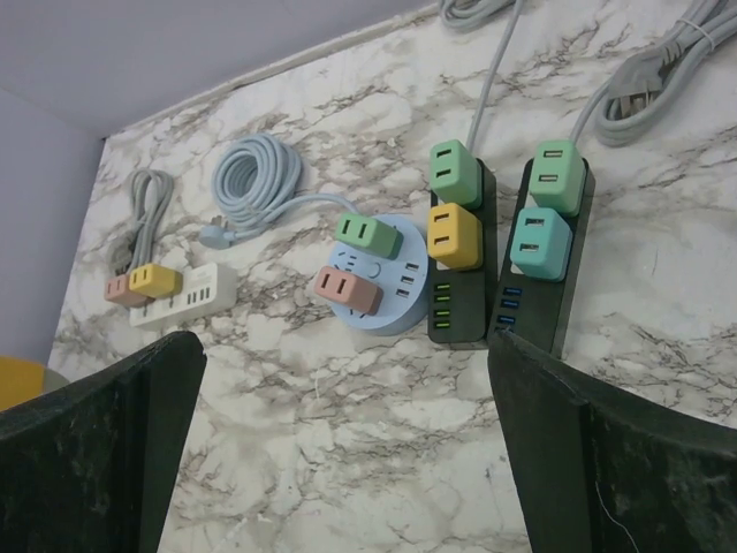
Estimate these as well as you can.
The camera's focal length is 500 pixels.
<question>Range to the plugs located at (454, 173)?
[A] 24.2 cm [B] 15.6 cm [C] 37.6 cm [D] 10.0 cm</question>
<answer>[C]</answer>
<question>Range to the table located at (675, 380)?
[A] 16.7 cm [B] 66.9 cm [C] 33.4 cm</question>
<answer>[C]</answer>
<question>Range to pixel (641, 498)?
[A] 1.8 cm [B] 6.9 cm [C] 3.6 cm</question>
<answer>[B]</answer>
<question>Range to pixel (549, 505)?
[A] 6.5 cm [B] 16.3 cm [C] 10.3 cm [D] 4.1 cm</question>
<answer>[C]</answer>
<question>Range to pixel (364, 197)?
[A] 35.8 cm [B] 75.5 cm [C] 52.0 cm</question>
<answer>[C]</answer>
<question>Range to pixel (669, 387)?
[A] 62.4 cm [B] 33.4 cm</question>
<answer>[B]</answer>
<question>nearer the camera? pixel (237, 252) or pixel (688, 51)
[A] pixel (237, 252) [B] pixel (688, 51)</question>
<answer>[B]</answer>
